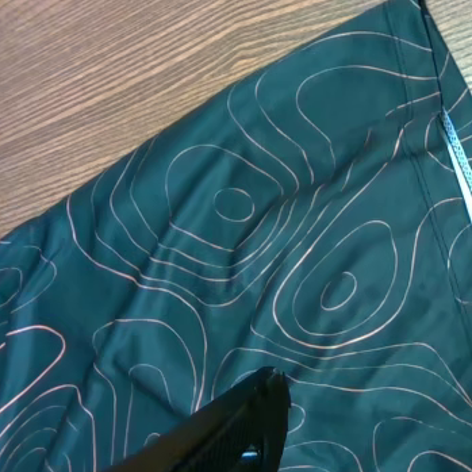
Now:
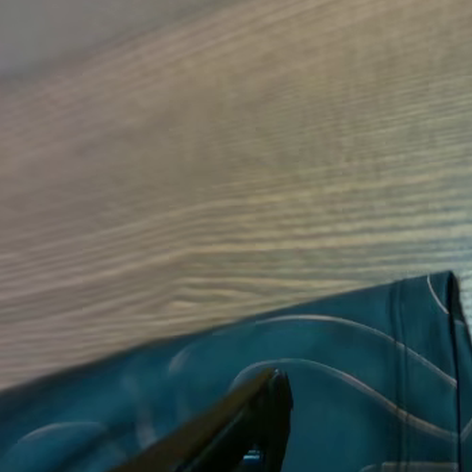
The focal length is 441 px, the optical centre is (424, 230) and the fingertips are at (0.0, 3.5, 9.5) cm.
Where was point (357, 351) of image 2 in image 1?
[370, 49]
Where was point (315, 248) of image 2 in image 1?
[326, 0]
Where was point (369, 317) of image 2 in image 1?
[374, 26]
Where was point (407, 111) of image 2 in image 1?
out of view
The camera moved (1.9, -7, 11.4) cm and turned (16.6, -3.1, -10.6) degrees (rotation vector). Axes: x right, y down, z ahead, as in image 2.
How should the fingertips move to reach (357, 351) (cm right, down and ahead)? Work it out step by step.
Same point in image 1: (370, 49)
Lens distortion: small
With the camera's turn undone = (370, 49) rotated by (-16.6, 3.1, 10.6) degrees = (417, 182)
Disparity in y = 182 − 351 = -169 px
Pixels from centre = 182 − 230 = -48 px
Depth = (focal length × move down − pixels from centre × move ahead) ÷ disparity = (441 × (-7) − (-48) × 11.4) ÷ (-169) = (-3087 − (-547.2)) ÷ (-169) = -2539.8 ÷ (-169) = 15.0 cm
Right of the camera = (x − centre x) × depth ÷ focal length = (357 − 424) × 15.0 ÷ 441 = -2.3 cm
Down from the camera = (y − centre y) × depth ÷ focal length = (351 − 230) × 15.0 ÷ 441 = 4.1 cm
Offset = (right, down, depth) − fingertips = (-2.3, 4.1, 15.0) − (0.0, 3.5, 9.5) = (-2.3, 0.6, 5.5) cm
Between the fingers? no
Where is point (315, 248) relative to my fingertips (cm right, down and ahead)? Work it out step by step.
Same point in image 1: (326, 0)
Lens distortion: small
With the camera's turn undone = (326, 0) rotated by (-16.6, 3.1, 10.6) degrees = (387, 135)
Disparity in y = 135 − 248 = -113 px
Pixels from centre = 135 − 230 = -95 px
Depth = (focal length × move down − pixels from centre × move ahead) ÷ disparity = (441 × (-7) − (-95) × 11.4) ÷ (-113) = (-3087 − (-1083)) ÷ (-113) = -2004 ÷ (-113) = 17.7 cm
Right of the camera = (x − centre x) × depth ÷ focal length = (315 − 424) × 17.7 ÷ 441 = -4.4 cm
Down from the camera = (y − centre y) × depth ÷ focal length = (248 − 230) × 17.7 ÷ 441 = 0.7 cm
Offset = (right, down, depth) − fingertips = (-4.4, 0.7, 17.7) − (0.0, 3.5, 9.5) = (-4.4, -2.8, 8.2) cm
Between the fingers? no
